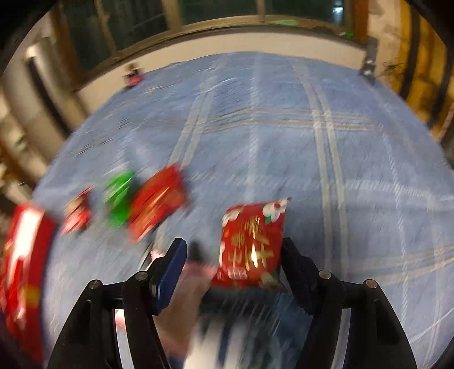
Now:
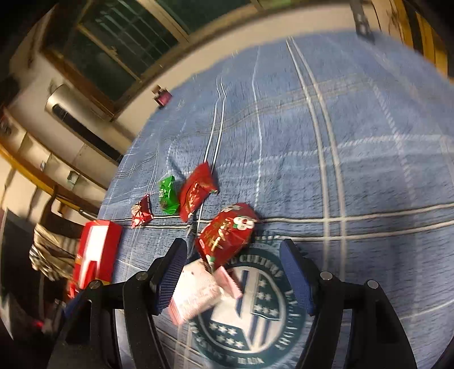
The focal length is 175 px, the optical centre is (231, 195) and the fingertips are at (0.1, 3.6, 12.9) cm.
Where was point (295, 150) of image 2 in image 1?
[296, 177]
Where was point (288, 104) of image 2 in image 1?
[292, 123]
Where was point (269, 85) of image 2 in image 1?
[271, 96]
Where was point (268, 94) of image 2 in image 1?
[268, 105]
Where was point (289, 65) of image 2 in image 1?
[298, 83]
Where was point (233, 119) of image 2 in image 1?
[219, 122]
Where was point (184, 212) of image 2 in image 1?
[139, 225]
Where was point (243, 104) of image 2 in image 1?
[234, 107]
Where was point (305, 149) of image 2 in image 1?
[308, 179]
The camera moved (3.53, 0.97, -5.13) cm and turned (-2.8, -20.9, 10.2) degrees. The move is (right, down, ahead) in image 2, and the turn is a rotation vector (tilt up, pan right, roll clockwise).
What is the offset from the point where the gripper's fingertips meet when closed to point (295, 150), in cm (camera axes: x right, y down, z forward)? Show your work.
Match in image 1: (296, 177)
Lens distortion: small
With the camera's turn undone = (296, 177) rotated by (2.8, 20.9, -10.2) degrees = (379, 142)
Shift in x = 379 − 295 = 84 px
Pixels from centre = 379 − 231 = 148 px
Depth = (focal length × move right − pixels from centre × move ahead) ÷ shift = (175 × 3.53 − 148 × (-5.13)) ÷ 84 = (617.75 − (-759.24)) ÷ 84 = 1376.99 ÷ 84 = 16.4 cm
Right of the camera ≈ 6.4 cm
Down from the camera ≈ -4.5 cm
From the fingertips = (right, down, depth) − fingertips = (6.4, -4.5, 16.4) − (0.1, 3.6, 12.9) = (6.3, -8.1, 3.5) cm
Would closing now pinch that exact spot? no
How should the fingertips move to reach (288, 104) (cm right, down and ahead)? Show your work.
Match in image 1: (292, 123)
Lens distortion: large, but it mostly cancels out here
With the camera's turn undone = (292, 123) rotated by (2.8, 20.9, -10.2) degrees = (361, 77)
Shift in x = 361 − 288 = 73 px
Pixels from centre = 361 − 231 = 130 px
Depth = (focal length × move right − pixels from centre × move ahead) ÷ shift = (175 × 3.53 − 130 × (-5.13)) ÷ 73 = (617.75 − (-666.9)) ÷ 73 = 1284.65 ÷ 73 = 17.6 cm
Right of the camera ≈ 6.6 cm
Down from the camera ≈ -10.6 cm
From the fingertips = (right, down, depth) − fingertips = (6.6, -10.6, 17.6) − (0.1, 3.6, 12.9) = (6.5, -14.2, 4.7) cm
Would closing now pinch that exact spot? no
